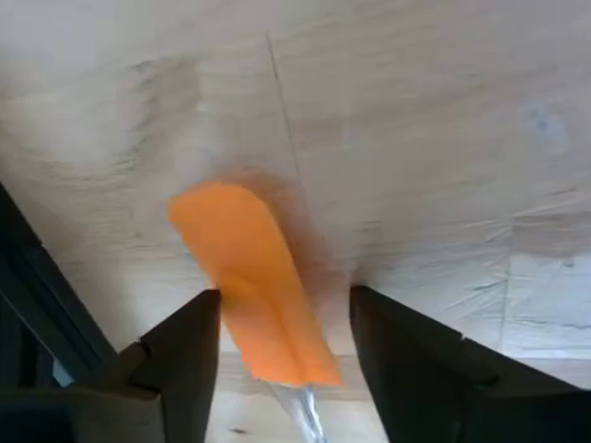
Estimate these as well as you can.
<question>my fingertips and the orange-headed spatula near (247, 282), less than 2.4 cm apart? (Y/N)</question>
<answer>Y</answer>
